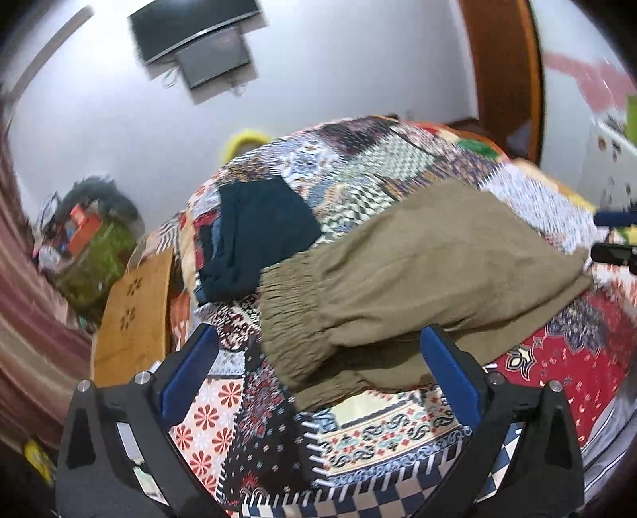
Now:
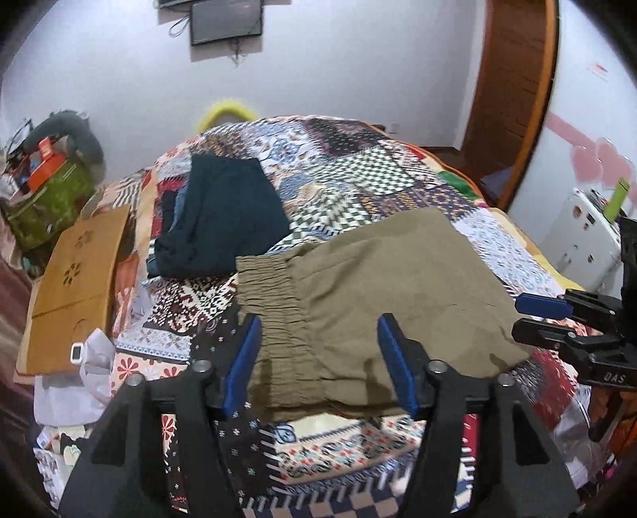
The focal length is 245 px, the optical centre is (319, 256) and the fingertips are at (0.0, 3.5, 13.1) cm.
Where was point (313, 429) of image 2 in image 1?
[354, 413]
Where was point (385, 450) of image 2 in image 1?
[430, 428]
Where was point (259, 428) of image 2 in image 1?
[303, 421]
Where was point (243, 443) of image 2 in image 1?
[288, 438]
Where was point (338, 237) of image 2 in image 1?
[361, 226]
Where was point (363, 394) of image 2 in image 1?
[401, 372]
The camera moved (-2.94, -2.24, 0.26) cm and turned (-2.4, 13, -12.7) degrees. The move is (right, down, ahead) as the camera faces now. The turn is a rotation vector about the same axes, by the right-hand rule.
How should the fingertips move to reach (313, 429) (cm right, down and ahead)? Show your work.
In image 1: (354, 413)
Lens distortion: significant, but it mostly cancels in the depth
Without the rotation = (354, 413) rotated by (2.4, -13, 12.7) degrees = (265, 398)
Shift in x = 265 - 313 = -48 px
Pixels from centre = 265 - 319 = -54 px
Depth = (focal length · move right - pixels from centre · move ahead) / shift = (245 · (-2.94) - (-54) · 0.26) / (-48) = (-720.3 - (-14.04)) / (-48) = -706.26 / (-48) = 14.7 cm
Right of the camera ≈ -0.4 cm
Down from the camera ≈ 12.6 cm
From the fingertips = (right, down, depth) - fingertips = (-0.4, 12.6, 14.7) - (0.0, 3.5, 13.1) = (-0.4, 9.1, 1.6) cm
Would closing now pinch that exact spot? no
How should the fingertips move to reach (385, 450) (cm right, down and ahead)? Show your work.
In image 1: (430, 428)
Lens distortion: significant, but it mostly cancels in the depth
Without the rotation = (430, 428) rotated by (2.4, -13, 12.7) degrees = (332, 417)
Shift in x = 332 - 385 = -53 px
Pixels from centre = 332 - 319 = 13 px
Depth = (focal length · move right - pixels from centre · move ahead) / shift = (245 · (-2.94) - 13 · 0.26) / (-53) = (-720.3 - 3.38) / (-53) = -723.68 / (-53) = 13.7 cm
Right of the camera ≈ 5.0 cm
Down from the camera ≈ 14.6 cm
From the fingertips = (right, down, depth) - fingertips = (5.0, 14.6, 13.7) - (0.0, 3.5, 13.1) = (5.0, 11.1, 0.6) cm
Would closing now pinch that exact spot? no
